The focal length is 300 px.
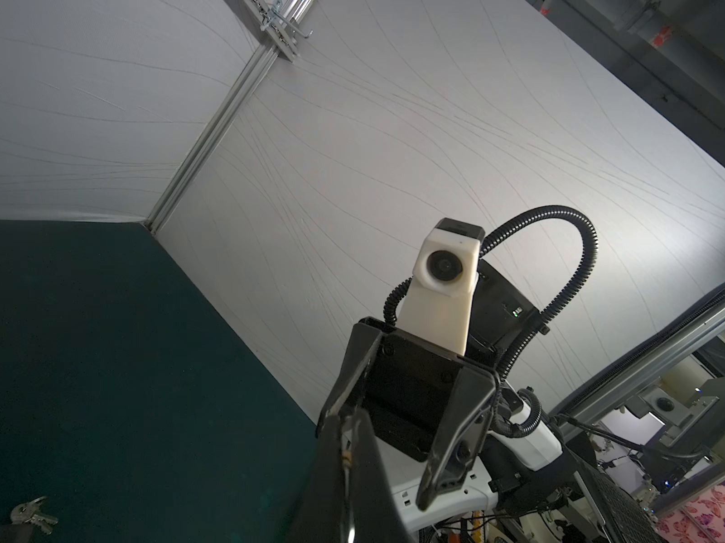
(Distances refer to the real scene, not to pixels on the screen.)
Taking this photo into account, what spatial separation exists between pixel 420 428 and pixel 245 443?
487 mm

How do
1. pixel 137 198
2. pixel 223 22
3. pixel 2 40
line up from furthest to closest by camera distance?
pixel 137 198 → pixel 223 22 → pixel 2 40

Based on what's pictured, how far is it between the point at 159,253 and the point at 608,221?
100.7 centimetres

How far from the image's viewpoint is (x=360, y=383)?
0.190m

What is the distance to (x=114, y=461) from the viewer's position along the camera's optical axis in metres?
0.399

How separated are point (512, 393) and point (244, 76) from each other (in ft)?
2.632

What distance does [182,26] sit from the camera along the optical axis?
1.705 feet

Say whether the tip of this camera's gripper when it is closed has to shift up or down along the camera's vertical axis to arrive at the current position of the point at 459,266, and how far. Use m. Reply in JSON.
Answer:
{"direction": "up", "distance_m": 0.051}

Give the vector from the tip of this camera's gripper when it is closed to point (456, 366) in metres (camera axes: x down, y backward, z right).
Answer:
(0.008, -0.103, 0.066)

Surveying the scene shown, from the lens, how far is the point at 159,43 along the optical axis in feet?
1.673

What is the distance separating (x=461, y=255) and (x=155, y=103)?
0.702m

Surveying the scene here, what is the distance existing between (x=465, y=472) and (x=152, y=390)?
52.7 centimetres

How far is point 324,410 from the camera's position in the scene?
0.157 metres

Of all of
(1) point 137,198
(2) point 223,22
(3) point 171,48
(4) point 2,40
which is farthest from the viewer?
(1) point 137,198

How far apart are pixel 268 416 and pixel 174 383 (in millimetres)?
206

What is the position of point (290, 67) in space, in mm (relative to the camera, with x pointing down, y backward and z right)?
(-464, -714, -176)

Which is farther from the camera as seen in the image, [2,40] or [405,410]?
[2,40]

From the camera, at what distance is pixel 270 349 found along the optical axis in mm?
803

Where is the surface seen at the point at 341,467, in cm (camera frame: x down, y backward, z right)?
(4.3, -7.4, -0.5)

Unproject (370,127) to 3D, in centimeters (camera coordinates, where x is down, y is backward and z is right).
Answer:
(-31.2, -69.5, 1.6)

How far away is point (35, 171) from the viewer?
0.498 meters

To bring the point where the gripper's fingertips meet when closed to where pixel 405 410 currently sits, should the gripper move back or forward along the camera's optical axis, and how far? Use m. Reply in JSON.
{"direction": "forward", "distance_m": 0.116}

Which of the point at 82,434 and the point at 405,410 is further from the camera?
the point at 82,434

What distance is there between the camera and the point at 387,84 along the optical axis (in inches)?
26.74

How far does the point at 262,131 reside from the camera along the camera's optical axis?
74.4 cm

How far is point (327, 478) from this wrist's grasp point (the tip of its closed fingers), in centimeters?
2.7
